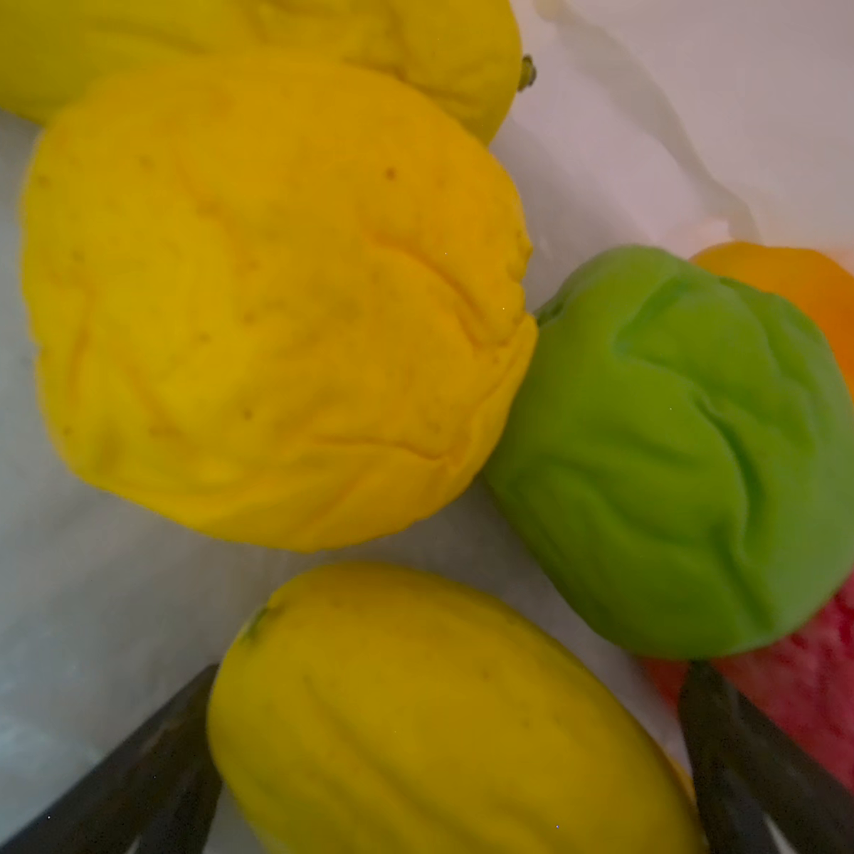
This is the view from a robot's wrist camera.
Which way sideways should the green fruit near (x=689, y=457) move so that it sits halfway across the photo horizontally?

Left.

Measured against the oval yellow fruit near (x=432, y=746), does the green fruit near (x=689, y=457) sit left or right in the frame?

Right.

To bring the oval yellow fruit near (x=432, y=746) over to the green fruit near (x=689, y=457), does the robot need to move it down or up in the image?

Up.

